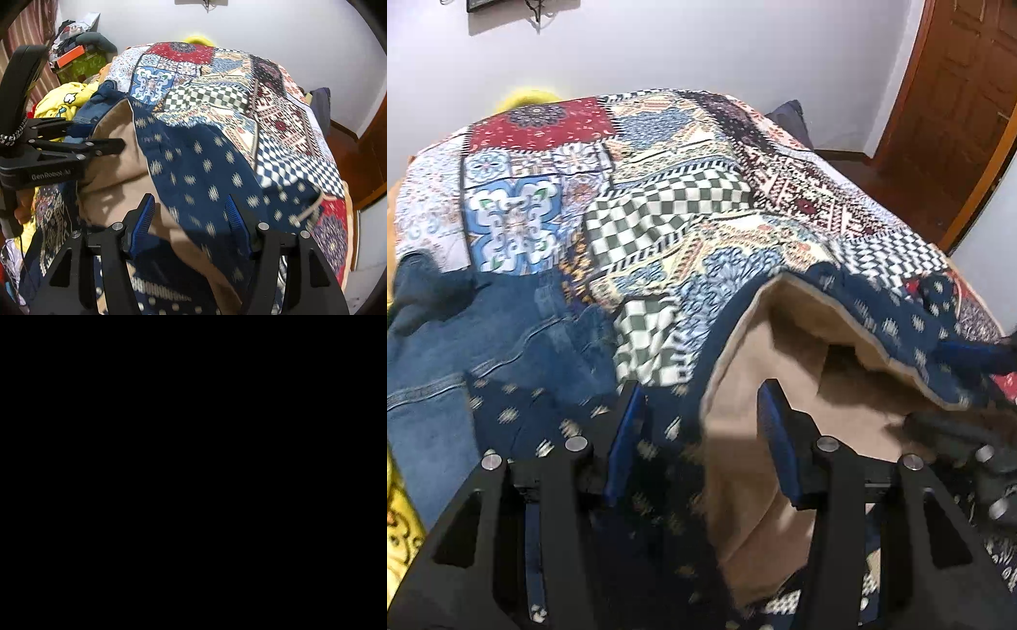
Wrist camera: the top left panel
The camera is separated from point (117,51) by 110 cm.
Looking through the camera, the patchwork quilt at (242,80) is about 33 cm away.
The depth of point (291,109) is 35 cm.
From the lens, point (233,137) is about 24 cm away.
